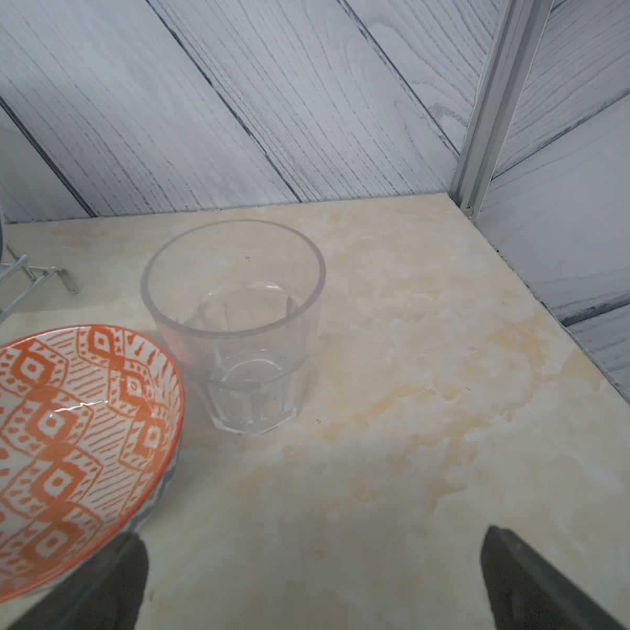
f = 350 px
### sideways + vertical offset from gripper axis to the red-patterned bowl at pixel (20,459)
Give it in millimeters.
148 millimeters to the left; 43 millimeters down.

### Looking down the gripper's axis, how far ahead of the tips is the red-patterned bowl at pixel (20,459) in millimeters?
About 66 millimeters.

